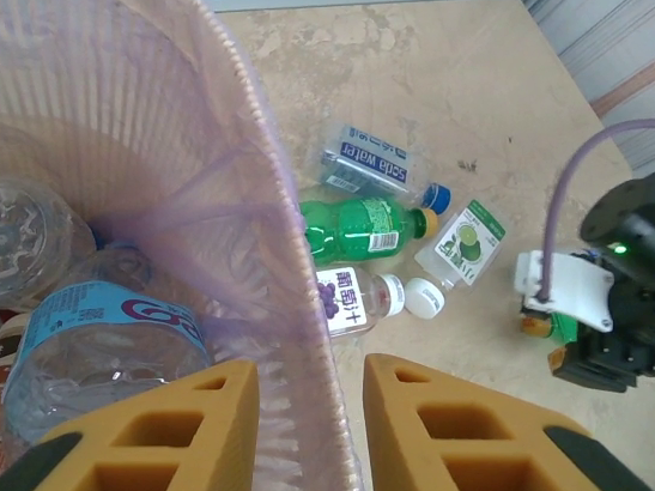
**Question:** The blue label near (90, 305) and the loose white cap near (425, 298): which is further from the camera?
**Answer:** the loose white cap

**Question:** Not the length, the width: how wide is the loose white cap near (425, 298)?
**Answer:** 41 mm

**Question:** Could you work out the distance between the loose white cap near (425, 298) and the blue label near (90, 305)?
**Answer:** 339 mm

